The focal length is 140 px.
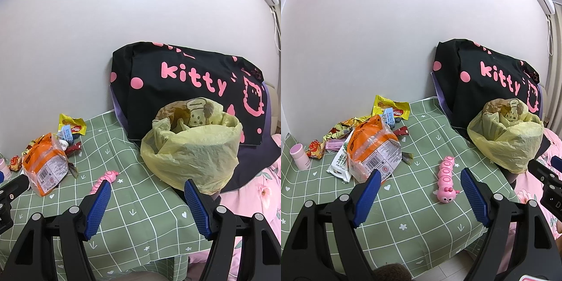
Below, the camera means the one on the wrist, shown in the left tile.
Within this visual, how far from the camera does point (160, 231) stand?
217 mm

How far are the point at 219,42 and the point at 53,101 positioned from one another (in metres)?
0.804

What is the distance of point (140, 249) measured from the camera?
0.204m

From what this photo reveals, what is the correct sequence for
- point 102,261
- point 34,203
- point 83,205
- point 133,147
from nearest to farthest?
point 83,205
point 102,261
point 34,203
point 133,147

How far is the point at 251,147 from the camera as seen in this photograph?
24.35 inches

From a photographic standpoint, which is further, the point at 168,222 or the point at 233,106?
the point at 233,106

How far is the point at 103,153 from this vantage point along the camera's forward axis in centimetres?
38.2

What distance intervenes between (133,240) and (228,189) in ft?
1.298

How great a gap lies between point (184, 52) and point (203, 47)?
0.533 feet

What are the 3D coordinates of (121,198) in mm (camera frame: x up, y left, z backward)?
(-123, 42, -281)

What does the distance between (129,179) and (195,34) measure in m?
0.646

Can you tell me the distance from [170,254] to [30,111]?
0.603 meters

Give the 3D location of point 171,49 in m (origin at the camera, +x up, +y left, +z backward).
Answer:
(0.322, -0.103, -0.403)

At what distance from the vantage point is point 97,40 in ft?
1.197

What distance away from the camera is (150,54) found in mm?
389

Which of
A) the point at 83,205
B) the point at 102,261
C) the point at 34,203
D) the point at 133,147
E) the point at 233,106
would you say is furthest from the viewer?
the point at 233,106

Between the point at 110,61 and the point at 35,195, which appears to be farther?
the point at 110,61

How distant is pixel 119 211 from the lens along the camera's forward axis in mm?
249

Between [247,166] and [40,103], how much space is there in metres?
0.905

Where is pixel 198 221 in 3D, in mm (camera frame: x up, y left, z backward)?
(-51, -37, -71)

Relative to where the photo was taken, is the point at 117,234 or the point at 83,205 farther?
the point at 117,234

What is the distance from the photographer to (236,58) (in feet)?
1.695

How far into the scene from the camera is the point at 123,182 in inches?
12.79
